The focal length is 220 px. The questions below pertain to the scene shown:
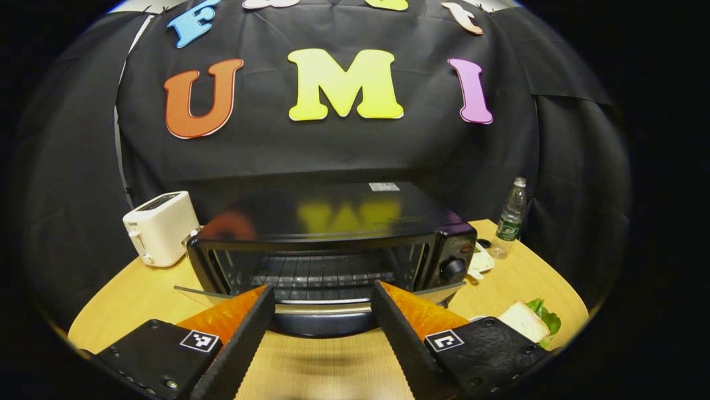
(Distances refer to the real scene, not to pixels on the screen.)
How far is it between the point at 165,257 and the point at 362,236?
1.461ft

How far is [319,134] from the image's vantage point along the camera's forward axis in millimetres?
536

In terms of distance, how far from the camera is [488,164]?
637 mm

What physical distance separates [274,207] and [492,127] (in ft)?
2.497

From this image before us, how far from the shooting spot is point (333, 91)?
0.514 meters

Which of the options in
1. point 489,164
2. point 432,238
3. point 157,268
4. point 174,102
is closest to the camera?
point 432,238

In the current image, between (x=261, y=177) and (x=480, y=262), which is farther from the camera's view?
(x=261, y=177)

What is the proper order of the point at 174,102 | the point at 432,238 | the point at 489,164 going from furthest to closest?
the point at 489,164 > the point at 174,102 > the point at 432,238

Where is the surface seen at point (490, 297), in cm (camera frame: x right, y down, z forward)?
(25.9, 19.6, 29.1)

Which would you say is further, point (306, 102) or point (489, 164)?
point (489, 164)

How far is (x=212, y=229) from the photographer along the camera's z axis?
192mm

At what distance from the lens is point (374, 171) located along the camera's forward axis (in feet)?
1.910

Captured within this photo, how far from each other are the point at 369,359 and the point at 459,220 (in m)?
0.228

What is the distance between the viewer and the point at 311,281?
30.0 centimetres

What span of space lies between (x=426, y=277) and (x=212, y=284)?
0.817 ft

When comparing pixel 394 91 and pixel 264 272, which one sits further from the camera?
pixel 394 91

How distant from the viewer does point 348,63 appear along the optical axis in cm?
49.7

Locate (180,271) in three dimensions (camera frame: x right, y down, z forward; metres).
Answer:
(-0.374, 0.180, 0.317)

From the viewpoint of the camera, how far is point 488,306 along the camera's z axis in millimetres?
269

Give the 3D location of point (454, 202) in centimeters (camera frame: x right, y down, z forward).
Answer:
(33.7, 0.7, 65.9)

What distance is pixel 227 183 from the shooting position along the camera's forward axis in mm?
519

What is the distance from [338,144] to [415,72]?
372 mm

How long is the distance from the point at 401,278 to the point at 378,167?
0.379m
